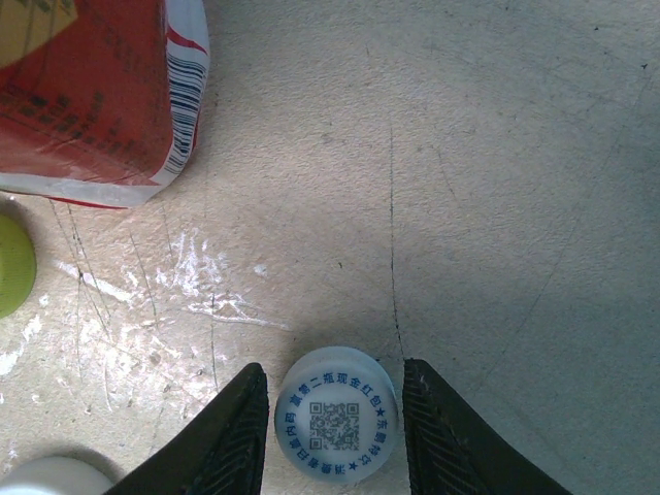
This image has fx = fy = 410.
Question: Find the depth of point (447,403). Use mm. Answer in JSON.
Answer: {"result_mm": 70}

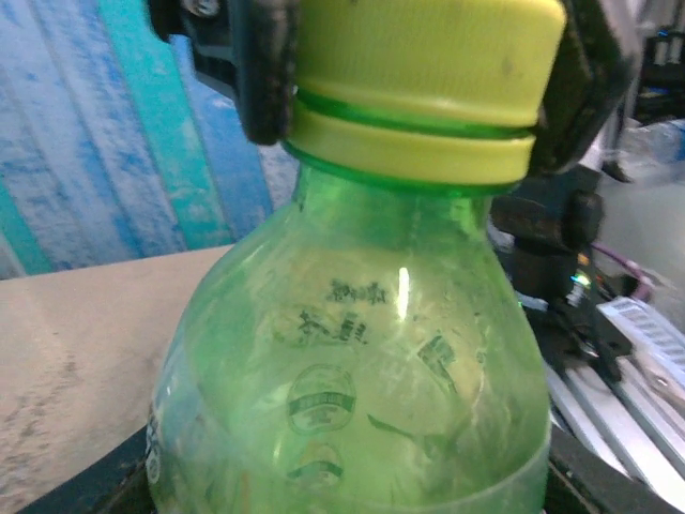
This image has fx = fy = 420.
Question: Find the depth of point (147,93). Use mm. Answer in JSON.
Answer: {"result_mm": 596}

